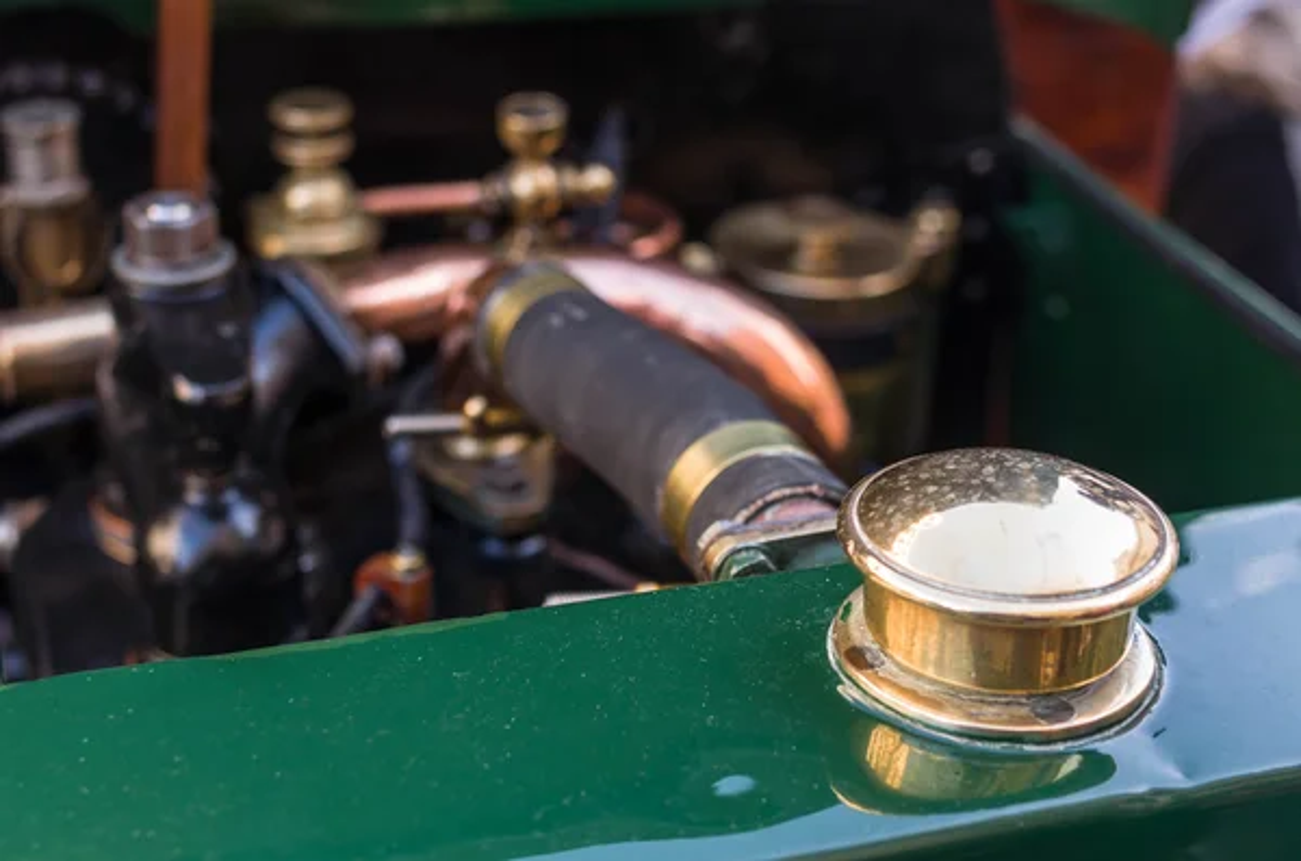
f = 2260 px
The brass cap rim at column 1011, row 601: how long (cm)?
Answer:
The longest side of the brass cap rim at column 1011, row 601 is approximately 7.5 centimetres.
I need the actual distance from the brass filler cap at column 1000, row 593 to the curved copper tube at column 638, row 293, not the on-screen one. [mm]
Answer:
The distance separating the brass filler cap at column 1000, row 593 and the curved copper tube at column 638, row 293 is roughly 330 millimetres.
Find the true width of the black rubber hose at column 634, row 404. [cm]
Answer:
To grasp the black rubber hose at column 634, row 404, the gripper must open about 4.6 centimetres.
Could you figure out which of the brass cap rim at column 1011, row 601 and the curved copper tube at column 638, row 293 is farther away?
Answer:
Out of the brass cap rim at column 1011, row 601 and the curved copper tube at column 638, row 293, the one further from the camera is the curved copper tube.
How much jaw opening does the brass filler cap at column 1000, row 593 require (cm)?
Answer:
The real width of the brass filler cap at column 1000, row 593 is roughly 6.7 centimetres.
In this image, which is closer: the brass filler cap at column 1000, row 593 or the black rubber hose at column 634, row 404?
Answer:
Of the two, the brass filler cap at column 1000, row 593 and the black rubber hose at column 634, row 404, the one nearest the camera is the brass filler cap.
